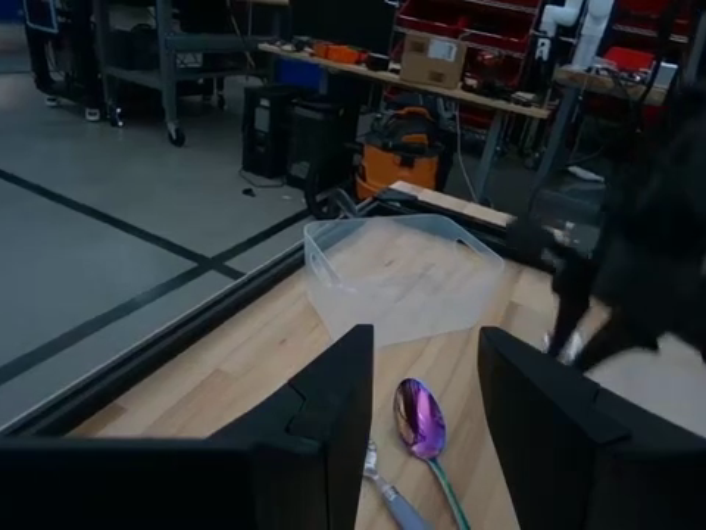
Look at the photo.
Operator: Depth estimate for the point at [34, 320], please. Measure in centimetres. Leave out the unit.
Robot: 169.4
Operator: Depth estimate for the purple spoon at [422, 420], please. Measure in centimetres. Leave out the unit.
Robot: 36.9
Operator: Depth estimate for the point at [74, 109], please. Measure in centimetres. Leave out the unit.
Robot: 374.0
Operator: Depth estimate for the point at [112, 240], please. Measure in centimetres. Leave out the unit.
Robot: 219.4
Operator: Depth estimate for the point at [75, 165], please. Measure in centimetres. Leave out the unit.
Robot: 286.3
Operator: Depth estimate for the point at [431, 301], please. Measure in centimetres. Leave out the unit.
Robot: 55.5
